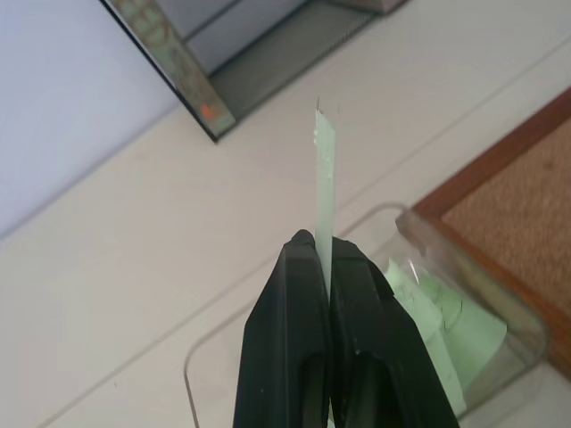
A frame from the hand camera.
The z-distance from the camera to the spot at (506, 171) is 21.8 centimetres.
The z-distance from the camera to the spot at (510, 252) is 18.8 centimetres.
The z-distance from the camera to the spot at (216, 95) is 40.0 centimetres.
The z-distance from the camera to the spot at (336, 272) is 7.3 centimetres.
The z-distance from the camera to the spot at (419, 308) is 17.6 centimetres.
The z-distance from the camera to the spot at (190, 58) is 37.0 centimetres.
